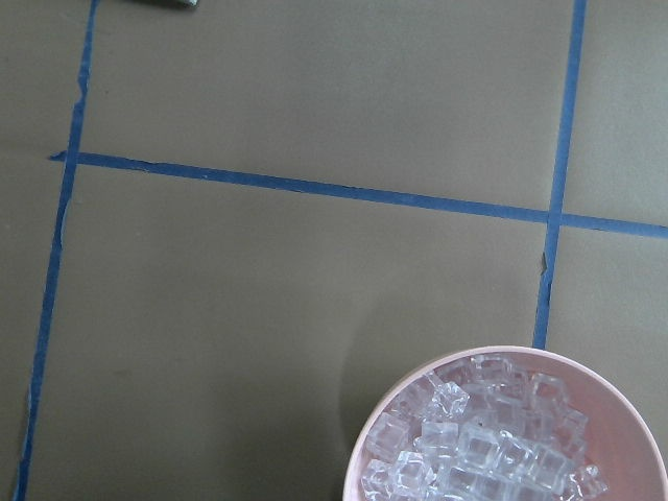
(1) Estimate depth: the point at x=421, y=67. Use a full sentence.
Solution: The range from the camera to the point at x=421, y=67 is 0.404 m.
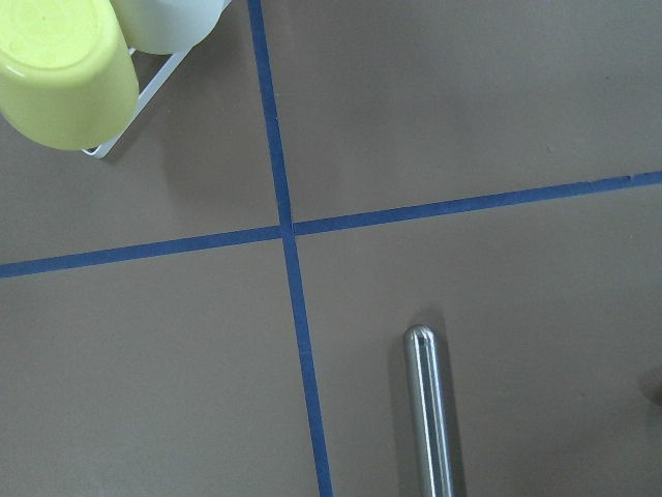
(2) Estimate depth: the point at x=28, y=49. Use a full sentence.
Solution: The range from the camera to the point at x=28, y=49 is 0.198 m.
